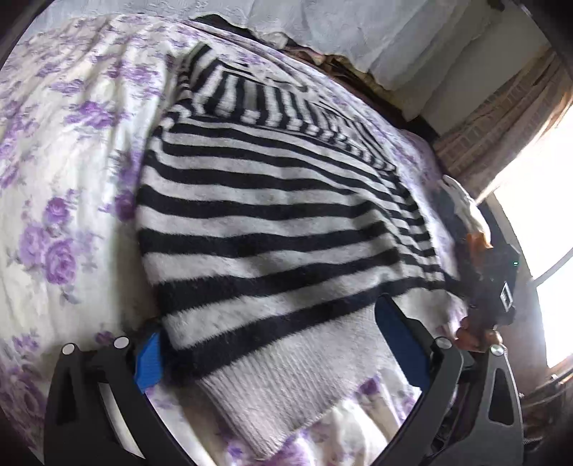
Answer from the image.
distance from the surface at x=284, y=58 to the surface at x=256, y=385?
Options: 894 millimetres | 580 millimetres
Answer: 580 millimetres
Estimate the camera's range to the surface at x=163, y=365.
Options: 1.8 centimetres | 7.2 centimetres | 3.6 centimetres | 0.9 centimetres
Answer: 7.2 centimetres
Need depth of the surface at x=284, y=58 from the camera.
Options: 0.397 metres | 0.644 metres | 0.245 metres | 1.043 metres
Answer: 0.397 metres
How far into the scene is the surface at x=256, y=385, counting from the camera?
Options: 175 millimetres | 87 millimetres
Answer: 87 millimetres
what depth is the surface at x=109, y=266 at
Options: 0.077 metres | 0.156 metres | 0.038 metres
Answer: 0.077 metres
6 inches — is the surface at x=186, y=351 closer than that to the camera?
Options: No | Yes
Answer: Yes
